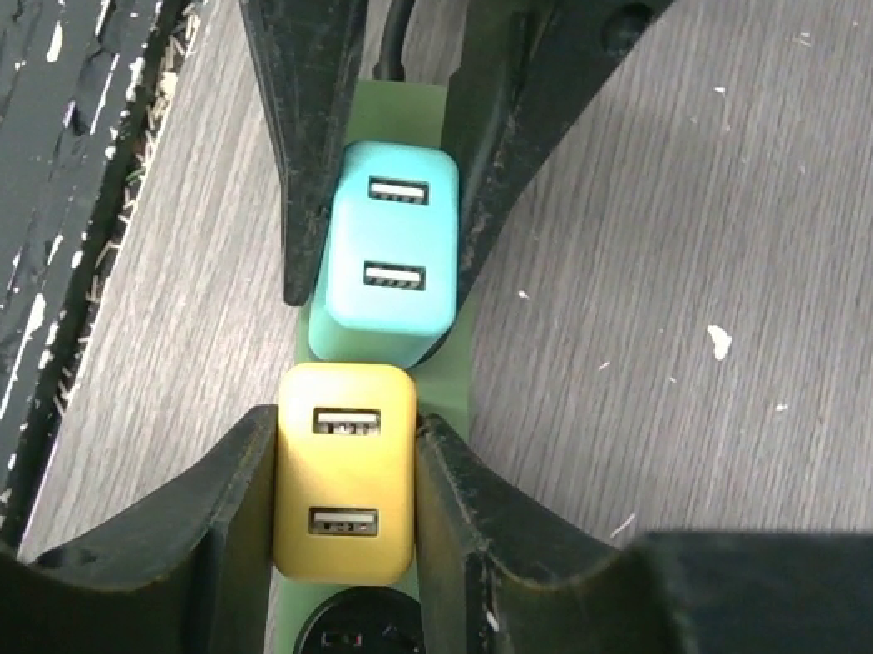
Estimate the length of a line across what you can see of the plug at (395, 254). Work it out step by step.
Actual size ≈ 2.6 cm
Edge pixels: (325, 248), (456, 261)
Size in pixels = √((456 - 325)² + (261 - 248)²) = 132 px
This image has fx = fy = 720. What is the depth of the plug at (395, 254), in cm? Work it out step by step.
Depth = focal length × actual size / size in pixels = 720 × 2.6 / 132 = 14.2 cm
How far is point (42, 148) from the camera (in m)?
0.23
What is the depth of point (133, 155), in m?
0.23
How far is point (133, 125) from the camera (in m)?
0.23
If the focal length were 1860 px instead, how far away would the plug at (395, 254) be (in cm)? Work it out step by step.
Depth = focal length × actual size / size in pixels = 1860 × 2.6 / 132 = 36.6 cm
